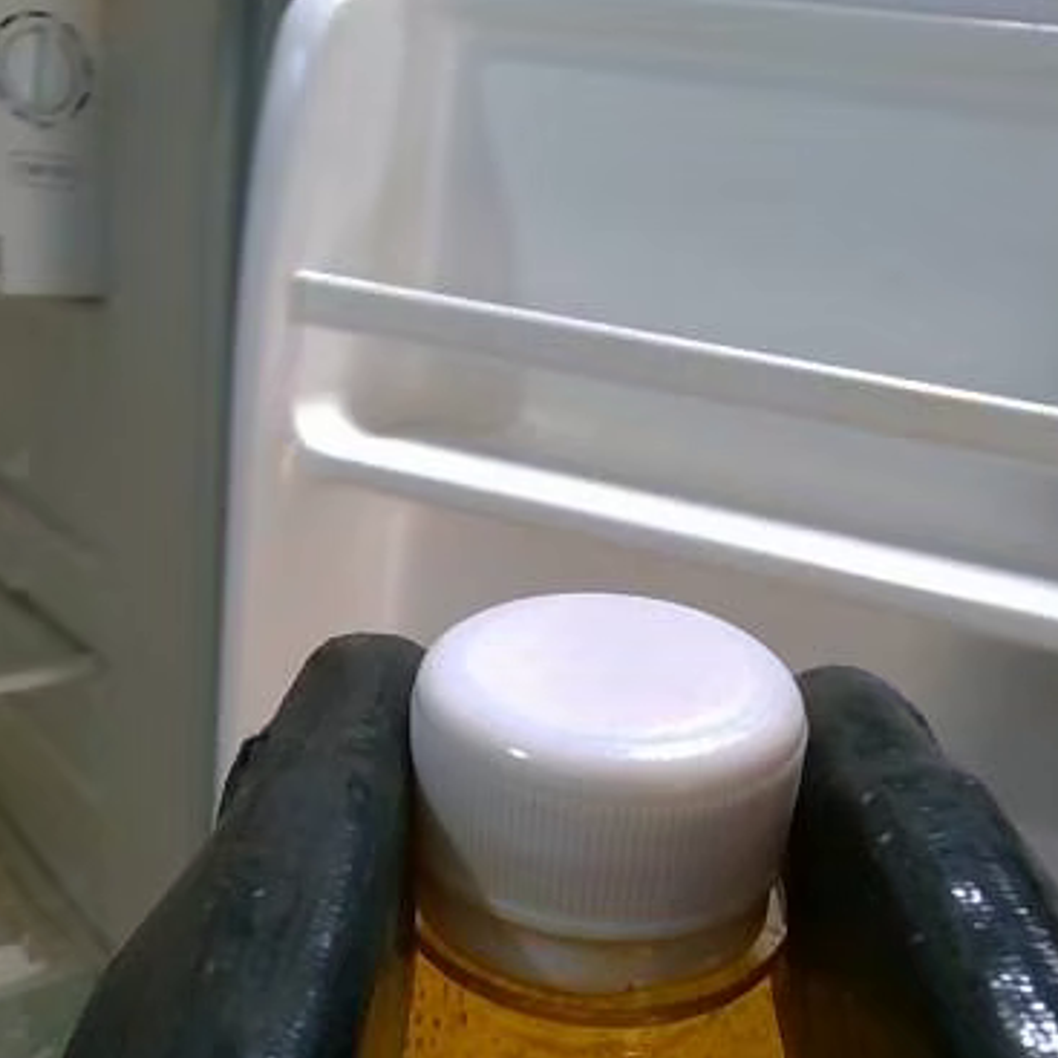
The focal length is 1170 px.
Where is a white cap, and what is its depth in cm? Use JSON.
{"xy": [609, 742], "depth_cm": 7.6}
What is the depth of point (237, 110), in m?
0.393
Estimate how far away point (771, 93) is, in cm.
31.1
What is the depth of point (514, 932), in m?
0.079
